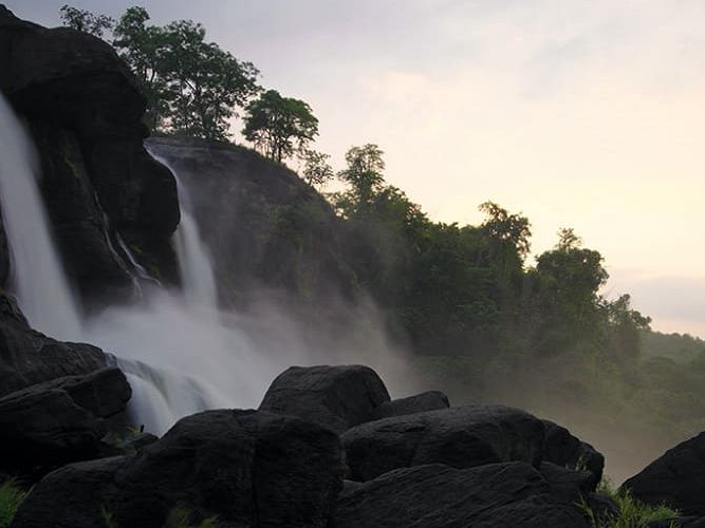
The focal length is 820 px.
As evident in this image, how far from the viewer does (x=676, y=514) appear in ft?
47.6

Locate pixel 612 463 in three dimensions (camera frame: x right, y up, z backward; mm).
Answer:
(23892, -18334, -73898)

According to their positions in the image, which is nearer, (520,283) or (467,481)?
(467,481)

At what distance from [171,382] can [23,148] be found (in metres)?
11.0

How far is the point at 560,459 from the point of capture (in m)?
17.0

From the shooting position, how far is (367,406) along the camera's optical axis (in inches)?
686

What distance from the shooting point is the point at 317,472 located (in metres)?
9.88

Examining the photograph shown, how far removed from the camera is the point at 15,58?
3022cm

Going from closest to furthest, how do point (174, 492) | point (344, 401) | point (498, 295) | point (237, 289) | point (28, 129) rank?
point (174, 492), point (344, 401), point (28, 129), point (237, 289), point (498, 295)

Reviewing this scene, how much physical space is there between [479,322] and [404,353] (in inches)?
291

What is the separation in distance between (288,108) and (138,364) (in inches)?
1698

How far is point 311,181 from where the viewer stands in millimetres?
67204

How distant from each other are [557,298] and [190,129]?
118 feet

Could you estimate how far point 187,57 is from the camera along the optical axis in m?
61.0

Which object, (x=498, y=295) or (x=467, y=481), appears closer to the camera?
(x=467, y=481)

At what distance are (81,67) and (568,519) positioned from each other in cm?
2709

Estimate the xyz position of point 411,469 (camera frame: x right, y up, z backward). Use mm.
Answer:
(742, -2573, -10223)

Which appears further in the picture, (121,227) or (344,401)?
(121,227)

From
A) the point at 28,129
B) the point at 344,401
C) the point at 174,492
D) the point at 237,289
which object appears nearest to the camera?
the point at 174,492

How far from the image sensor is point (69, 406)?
12.6m

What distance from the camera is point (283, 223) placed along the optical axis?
5101 cm

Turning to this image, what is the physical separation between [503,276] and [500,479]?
63942mm

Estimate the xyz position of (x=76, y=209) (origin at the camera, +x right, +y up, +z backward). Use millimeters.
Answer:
(-10105, 2000, -30883)
